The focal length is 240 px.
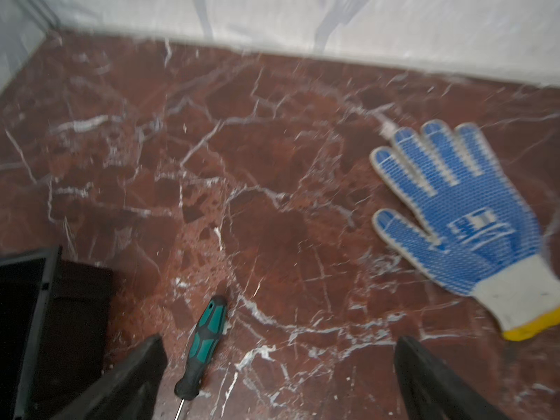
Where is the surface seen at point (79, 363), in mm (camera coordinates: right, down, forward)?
(-188, 134, 217)

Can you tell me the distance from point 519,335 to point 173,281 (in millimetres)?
333

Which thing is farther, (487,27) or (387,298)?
(487,27)

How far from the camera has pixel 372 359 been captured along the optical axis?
219 millimetres

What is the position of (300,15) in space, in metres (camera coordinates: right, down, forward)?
(0.029, -0.268, 0.349)

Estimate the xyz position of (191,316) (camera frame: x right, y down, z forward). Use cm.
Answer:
(-9.5, 10.7, 25.2)

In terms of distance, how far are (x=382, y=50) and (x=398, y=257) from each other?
28.7cm

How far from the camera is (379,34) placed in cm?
33.5

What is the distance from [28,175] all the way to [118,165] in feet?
0.484

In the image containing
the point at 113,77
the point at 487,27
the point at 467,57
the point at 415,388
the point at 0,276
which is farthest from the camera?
the point at 113,77

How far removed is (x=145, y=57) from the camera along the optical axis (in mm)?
404

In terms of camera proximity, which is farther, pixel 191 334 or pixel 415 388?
pixel 191 334

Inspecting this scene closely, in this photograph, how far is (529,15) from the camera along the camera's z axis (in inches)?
10.74

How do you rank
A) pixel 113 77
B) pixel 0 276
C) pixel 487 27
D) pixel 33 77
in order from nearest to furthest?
pixel 0 276
pixel 487 27
pixel 113 77
pixel 33 77

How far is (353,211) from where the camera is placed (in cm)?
26.7

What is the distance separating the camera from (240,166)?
0.306 meters

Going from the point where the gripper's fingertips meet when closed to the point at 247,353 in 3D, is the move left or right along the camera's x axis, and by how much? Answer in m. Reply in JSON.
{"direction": "left", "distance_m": 0.031}

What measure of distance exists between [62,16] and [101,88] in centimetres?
26.2

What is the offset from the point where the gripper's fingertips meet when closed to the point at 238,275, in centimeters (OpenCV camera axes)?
(-4.4, 1.7, 16.6)

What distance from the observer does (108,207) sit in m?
0.311

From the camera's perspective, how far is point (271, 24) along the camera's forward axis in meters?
0.373

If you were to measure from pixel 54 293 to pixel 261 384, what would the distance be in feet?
0.651

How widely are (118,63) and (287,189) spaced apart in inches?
15.00

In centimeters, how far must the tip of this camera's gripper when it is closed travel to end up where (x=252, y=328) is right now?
16.1

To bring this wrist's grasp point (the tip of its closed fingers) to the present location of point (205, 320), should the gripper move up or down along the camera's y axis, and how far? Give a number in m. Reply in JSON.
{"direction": "down", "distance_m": 0.049}

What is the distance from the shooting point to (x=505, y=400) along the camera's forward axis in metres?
0.198
